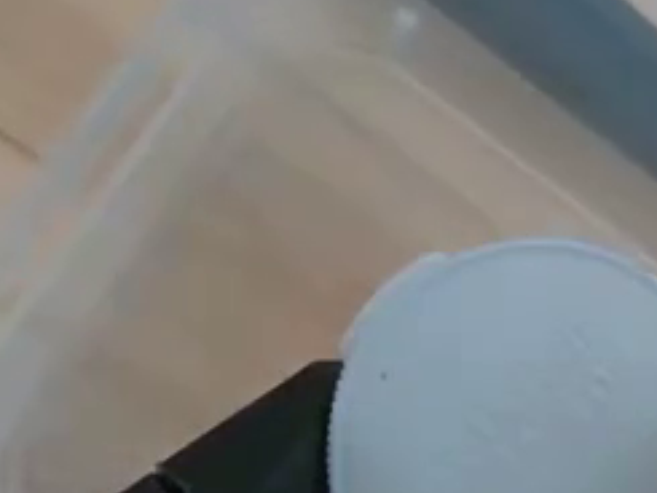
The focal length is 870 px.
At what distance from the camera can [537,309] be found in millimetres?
97

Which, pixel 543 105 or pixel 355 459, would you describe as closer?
pixel 355 459

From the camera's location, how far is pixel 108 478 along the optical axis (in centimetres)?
18.4

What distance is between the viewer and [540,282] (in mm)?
98

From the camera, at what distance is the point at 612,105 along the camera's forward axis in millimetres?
200

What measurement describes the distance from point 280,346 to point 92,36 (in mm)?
77

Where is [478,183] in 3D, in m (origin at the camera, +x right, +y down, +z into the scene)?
(0.035, -0.015, 0.199)

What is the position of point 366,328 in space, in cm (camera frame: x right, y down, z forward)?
(0.4, 0.9, 9.8)

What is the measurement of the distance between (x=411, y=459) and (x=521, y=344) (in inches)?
0.69

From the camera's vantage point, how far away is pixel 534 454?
94mm

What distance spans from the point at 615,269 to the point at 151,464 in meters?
0.12

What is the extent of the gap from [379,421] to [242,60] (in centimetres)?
12.1

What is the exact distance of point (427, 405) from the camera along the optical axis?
0.313 ft

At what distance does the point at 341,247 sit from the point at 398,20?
5.5 cm

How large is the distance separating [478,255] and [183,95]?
0.11 metres

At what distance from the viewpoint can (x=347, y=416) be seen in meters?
0.10

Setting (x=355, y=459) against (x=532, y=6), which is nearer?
(x=355, y=459)

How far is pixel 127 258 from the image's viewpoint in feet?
0.62

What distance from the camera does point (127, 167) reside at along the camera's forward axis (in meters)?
0.19

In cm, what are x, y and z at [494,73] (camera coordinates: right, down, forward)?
(3.9, -4.1, 20.3)

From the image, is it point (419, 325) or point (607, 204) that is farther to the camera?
point (607, 204)
